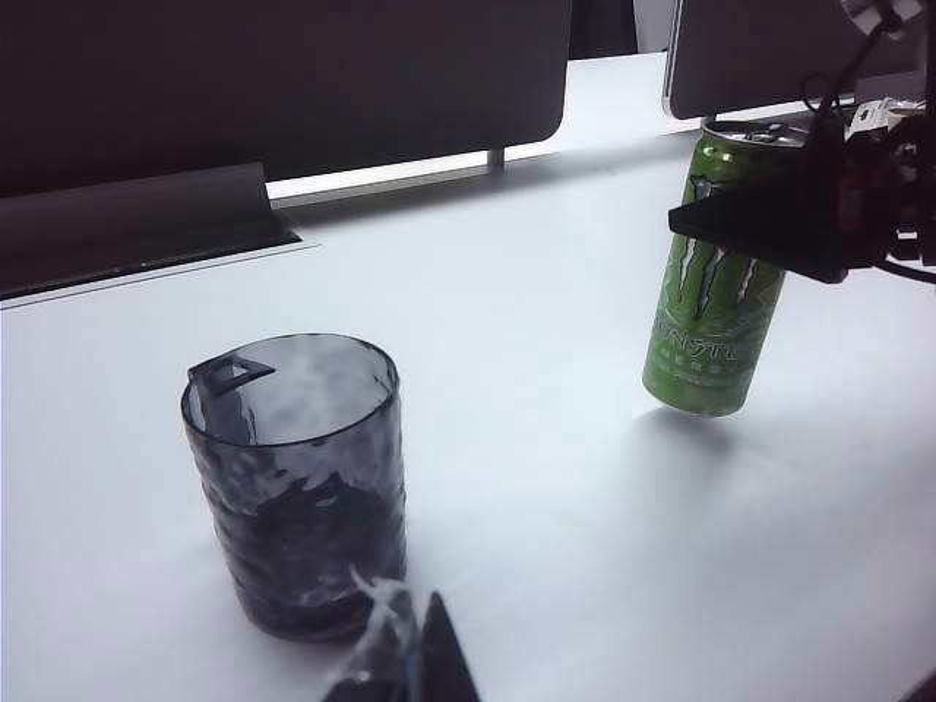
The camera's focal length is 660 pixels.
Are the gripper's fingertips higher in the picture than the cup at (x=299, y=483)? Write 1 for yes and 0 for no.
0
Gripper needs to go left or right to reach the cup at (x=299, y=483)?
left
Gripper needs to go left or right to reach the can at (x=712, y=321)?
right
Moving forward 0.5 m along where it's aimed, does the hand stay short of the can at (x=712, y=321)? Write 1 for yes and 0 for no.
0
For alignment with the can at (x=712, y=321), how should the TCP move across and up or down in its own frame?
right: 0.122 m, down: 0.066 m
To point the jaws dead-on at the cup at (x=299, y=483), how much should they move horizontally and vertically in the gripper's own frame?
left: 0.052 m, down: 0.066 m
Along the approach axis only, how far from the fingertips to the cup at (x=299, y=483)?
approx. 0.107 m
